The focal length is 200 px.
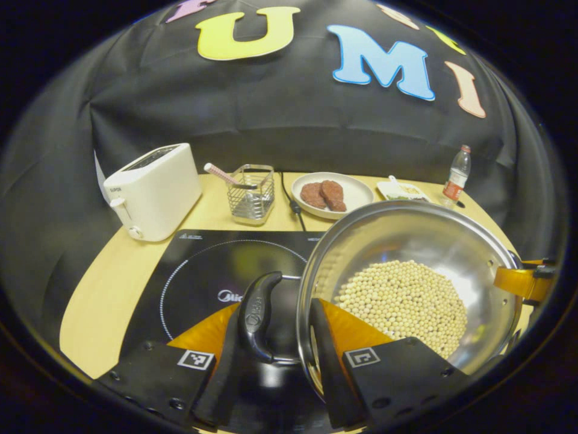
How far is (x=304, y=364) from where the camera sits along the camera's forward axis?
8.5 cm

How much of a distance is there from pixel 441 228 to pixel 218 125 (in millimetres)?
620

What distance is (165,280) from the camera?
0.701ft

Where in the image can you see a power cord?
(292, 205)

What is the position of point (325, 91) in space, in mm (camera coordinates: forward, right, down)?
(442, 114, -414)

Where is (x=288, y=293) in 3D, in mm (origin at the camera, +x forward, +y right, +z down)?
(208, 0, 100)

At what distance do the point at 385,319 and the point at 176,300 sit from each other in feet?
0.813

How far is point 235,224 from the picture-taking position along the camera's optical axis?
1.333ft

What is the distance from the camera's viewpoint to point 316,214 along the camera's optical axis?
416mm

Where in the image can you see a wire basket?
[251, 193]

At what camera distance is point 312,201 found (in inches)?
17.78

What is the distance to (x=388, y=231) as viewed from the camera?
8.90 inches

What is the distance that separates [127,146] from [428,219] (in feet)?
2.928

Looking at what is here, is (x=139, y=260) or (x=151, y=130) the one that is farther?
(x=151, y=130)

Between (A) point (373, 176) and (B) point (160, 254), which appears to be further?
(A) point (373, 176)

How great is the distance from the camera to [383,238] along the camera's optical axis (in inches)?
8.97

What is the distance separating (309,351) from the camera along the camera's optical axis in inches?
3.65

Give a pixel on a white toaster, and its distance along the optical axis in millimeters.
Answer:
(152, 190), 296 millimeters

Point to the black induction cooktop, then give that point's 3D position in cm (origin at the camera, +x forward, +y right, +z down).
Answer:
[203,271], at (23.2, -11.4, 8.4)

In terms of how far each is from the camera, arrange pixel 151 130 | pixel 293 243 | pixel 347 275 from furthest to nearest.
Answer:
pixel 151 130, pixel 293 243, pixel 347 275

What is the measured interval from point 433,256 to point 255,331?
0.260m

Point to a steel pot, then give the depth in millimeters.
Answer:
(408, 241), 230 millimeters
